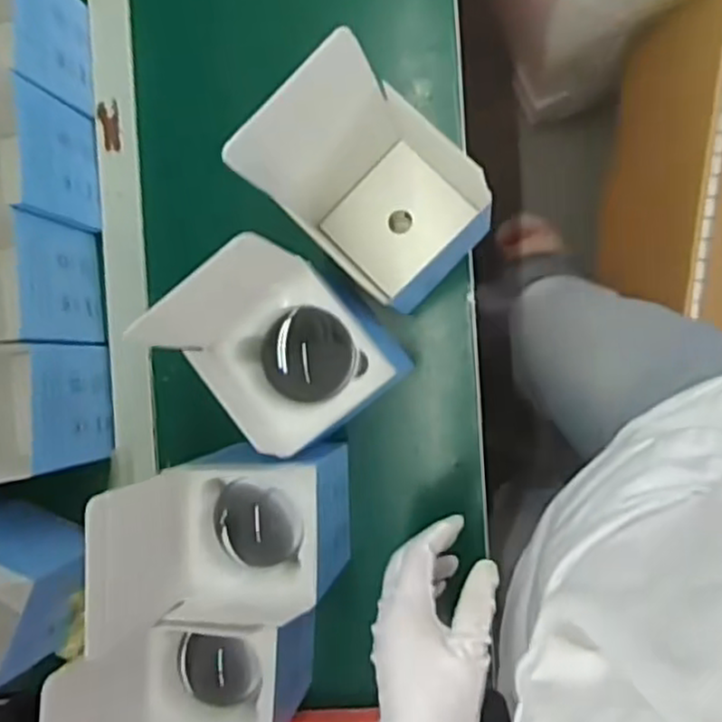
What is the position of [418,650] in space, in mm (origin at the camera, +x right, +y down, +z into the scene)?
(35, 176, 434)

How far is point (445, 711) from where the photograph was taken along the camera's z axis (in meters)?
0.42

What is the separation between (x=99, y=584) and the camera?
0.43m

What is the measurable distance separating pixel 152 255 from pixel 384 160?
242mm

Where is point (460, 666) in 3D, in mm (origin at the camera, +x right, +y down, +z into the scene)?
(59, 181, 423)

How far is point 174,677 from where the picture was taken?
554mm

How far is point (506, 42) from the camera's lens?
1.19 metres

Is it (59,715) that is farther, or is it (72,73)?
(72,73)

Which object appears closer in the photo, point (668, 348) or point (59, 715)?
point (59, 715)

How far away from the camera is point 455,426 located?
617 mm

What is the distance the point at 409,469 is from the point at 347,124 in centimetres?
30.2

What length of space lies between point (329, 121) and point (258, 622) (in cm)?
35.7

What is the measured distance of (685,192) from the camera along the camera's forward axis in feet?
2.94

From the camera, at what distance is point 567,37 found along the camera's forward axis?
0.98m

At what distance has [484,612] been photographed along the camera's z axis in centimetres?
44.4

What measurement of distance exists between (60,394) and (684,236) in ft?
2.47

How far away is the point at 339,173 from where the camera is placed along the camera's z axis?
566mm

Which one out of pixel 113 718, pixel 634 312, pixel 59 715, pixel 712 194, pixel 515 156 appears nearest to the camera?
pixel 59 715

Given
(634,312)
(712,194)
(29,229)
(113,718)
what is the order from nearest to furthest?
1. (113,718)
2. (29,229)
3. (634,312)
4. (712,194)

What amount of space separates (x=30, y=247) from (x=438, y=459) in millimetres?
381

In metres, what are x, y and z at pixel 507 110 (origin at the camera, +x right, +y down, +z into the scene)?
(0.256, -0.436, 1.246)

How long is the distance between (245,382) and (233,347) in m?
0.03

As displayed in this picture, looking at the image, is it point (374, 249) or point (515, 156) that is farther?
point (515, 156)
